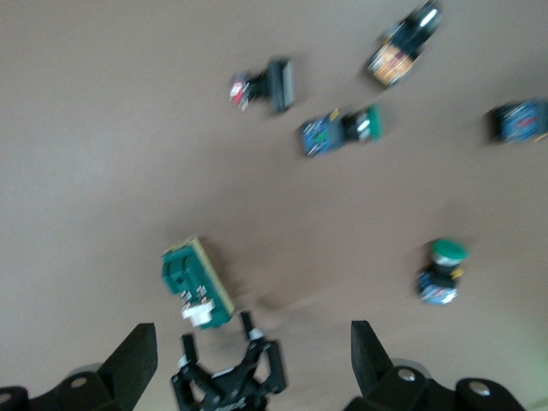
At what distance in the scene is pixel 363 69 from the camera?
0.34 m

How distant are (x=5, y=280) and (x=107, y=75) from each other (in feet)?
1.13

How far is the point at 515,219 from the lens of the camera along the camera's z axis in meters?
0.39

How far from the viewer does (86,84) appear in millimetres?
366

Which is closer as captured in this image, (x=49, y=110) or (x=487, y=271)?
(x=49, y=110)

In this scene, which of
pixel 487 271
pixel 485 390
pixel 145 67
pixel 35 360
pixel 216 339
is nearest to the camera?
pixel 485 390

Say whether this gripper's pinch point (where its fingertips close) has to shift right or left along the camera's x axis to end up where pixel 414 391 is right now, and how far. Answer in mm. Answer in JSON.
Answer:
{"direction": "right", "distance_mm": 51}

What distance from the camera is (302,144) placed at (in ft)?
1.22

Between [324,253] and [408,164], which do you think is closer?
[408,164]

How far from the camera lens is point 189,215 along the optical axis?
0.41m

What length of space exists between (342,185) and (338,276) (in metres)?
0.12

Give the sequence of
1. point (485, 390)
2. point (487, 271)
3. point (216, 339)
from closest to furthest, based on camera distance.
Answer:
point (485, 390) → point (487, 271) → point (216, 339)

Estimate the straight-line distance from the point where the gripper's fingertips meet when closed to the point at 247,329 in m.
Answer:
0.25

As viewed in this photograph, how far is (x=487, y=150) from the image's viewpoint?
1.182 feet

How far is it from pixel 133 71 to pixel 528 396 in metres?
0.69

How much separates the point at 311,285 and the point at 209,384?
0.558 ft

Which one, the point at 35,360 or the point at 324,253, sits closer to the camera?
the point at 324,253

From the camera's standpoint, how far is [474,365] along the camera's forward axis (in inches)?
18.50

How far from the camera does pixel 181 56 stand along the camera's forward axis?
0.35 metres

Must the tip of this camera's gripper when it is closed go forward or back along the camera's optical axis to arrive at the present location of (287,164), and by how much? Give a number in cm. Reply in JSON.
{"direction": "forward", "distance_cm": 21.9}

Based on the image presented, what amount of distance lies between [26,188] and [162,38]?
262 mm

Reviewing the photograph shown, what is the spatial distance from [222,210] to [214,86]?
0.14 metres

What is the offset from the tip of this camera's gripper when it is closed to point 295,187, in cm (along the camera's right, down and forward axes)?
(3.4, -8.3, 22.8)

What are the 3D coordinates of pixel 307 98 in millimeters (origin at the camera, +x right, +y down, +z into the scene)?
(34, -117, 354)

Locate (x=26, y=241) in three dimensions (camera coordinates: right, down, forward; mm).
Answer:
(-340, 48, 448)

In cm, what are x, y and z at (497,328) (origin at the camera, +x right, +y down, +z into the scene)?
(29.9, 16.5, 44.5)

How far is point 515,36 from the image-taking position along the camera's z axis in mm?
320
